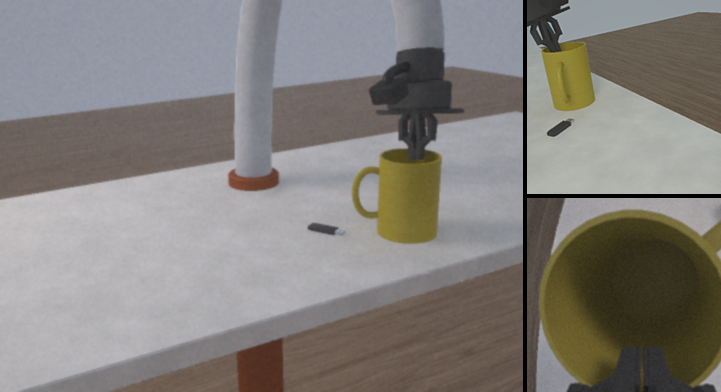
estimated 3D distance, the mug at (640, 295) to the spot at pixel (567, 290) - 9.2 cm
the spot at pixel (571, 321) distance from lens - 11.2 cm
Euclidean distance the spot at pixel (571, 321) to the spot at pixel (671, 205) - 13.1 cm
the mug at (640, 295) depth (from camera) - 18.8 cm
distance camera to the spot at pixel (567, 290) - 10.8 cm
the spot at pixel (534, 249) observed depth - 97.9 cm
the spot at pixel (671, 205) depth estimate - 17.1 cm
